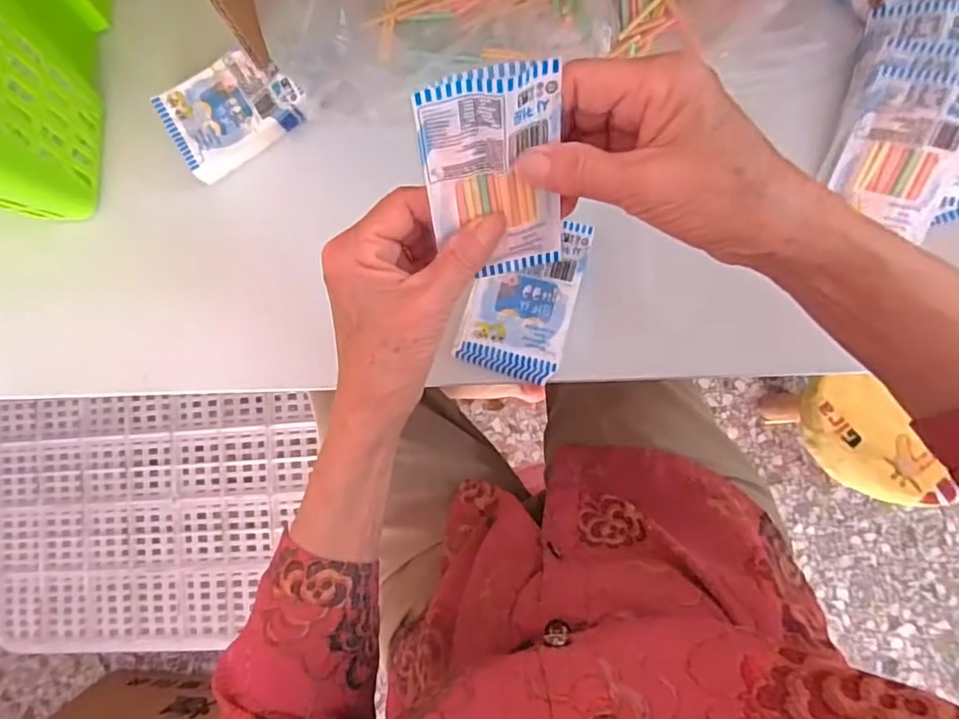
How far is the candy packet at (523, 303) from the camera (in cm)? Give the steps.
Endpoints: (564, 220), (522, 382)
True size ≈ 11.5 cm
Apparent size = √((564 − 522)² + (382 − 220)²) = 167 px
Focal length ≈ 580 px
Distance from the camera = focal length × true size ÷ apparent size = 580 × 11.5 ÷ 167 = 39.9 cm
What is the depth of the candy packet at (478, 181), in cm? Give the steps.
Endpoints: (488, 65), (486, 276)
True size ≈ 9.8 cm
Apparent size = √((488 − 486)² + (276 − 65)²) = 211 px
Distance from the camera = focal length × true size ÷ apparent size = 580 × 9.8 ÷ 211 = 26.9 cm
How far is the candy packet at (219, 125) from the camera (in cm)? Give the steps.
Endpoints: (183, 160), (300, 89)
True size ≈ 10.2 cm
Apparent size = √((300 − 183)² + (160 − 89)²) = 137 px
Distance from the camera = focal length × true size ÷ apparent size = 580 × 10.2 ÷ 137 = 43.2 cm
